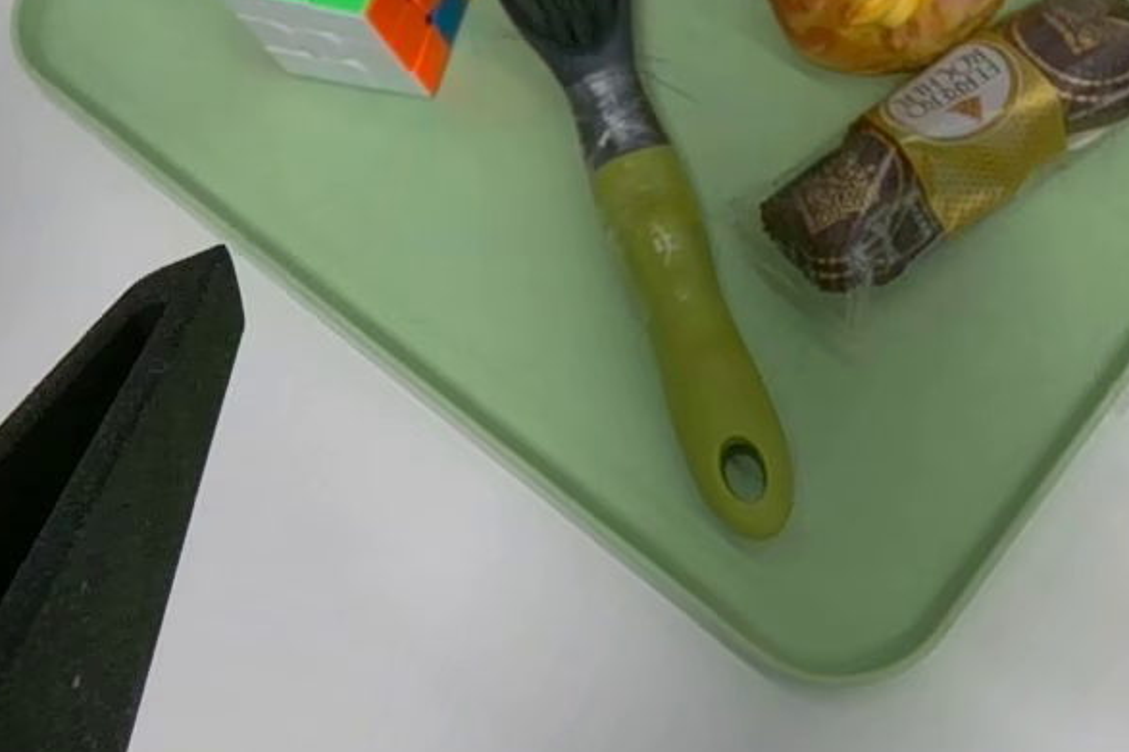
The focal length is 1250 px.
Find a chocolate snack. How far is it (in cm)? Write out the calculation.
Location: (1060, 70)
Edges: (920, 74), (1006, 199)
Apparent size = √((1006 − 920)² + (199 − 74)²) = 152 px
Real size ≈ 4.1 cm
Distance = focal length × real size ÷ apparent size = 1250 × 4.1 ÷ 152 = 33.7 cm
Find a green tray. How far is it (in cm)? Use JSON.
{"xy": [402, 200], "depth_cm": 39.9}
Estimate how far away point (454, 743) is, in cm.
34.8
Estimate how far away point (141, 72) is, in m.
0.434
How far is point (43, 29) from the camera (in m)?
0.447
